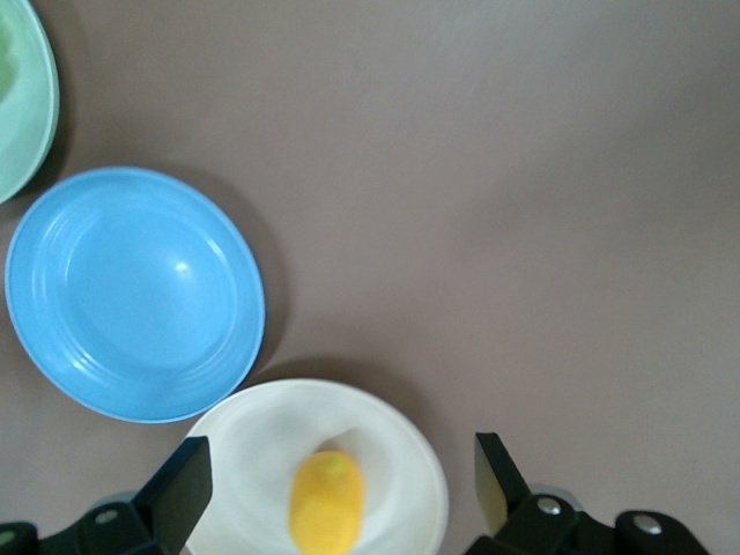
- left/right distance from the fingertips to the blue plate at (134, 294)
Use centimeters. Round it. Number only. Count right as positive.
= -17
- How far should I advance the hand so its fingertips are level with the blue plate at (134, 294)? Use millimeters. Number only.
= 186
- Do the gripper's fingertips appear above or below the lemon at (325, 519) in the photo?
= above
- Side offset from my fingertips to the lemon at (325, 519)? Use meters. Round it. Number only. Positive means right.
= -0.02
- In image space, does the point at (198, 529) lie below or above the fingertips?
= below
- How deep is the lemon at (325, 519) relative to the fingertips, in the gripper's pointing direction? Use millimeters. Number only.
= 143
